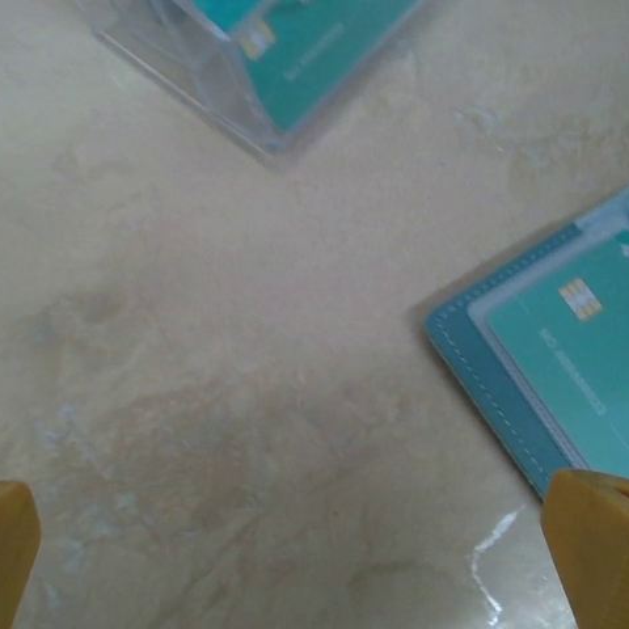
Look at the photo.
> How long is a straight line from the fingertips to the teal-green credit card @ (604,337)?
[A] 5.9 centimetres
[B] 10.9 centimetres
[B]
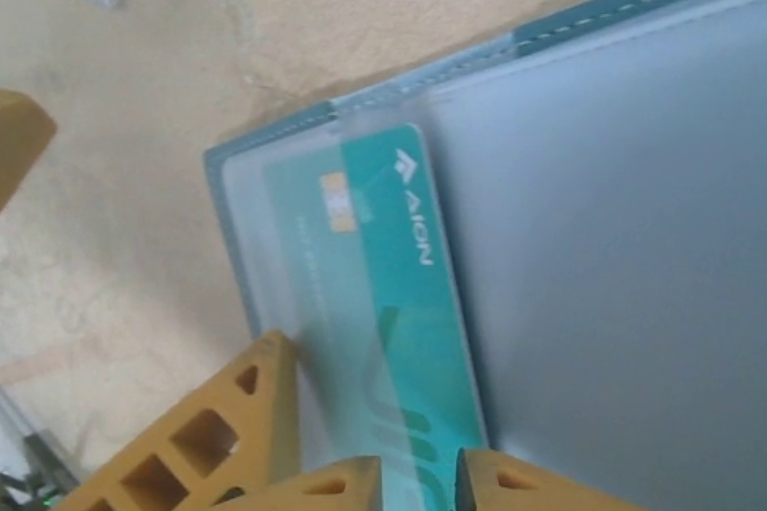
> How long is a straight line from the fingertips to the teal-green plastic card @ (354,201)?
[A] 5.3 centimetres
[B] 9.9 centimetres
[A]
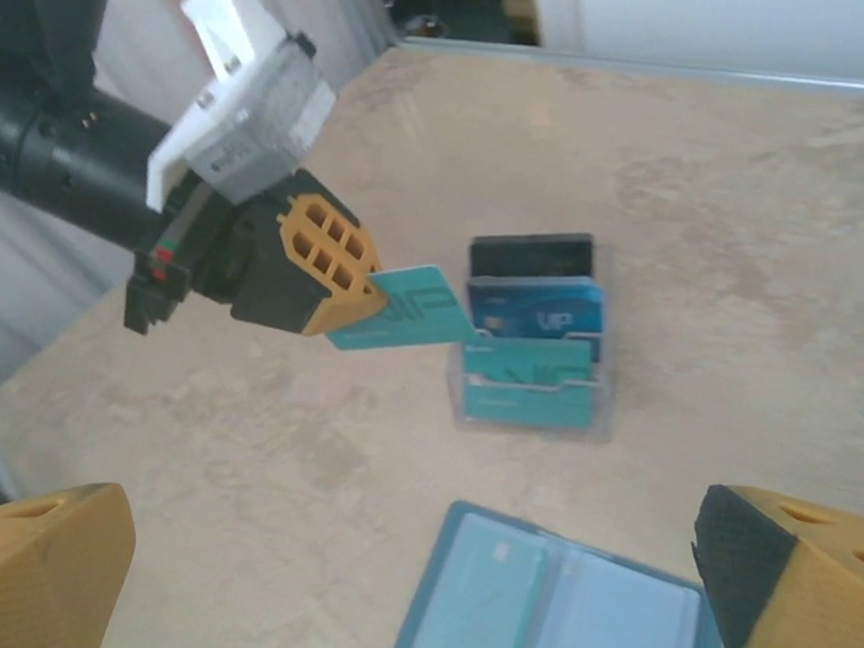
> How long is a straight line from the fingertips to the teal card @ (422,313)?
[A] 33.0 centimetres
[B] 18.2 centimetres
[B]
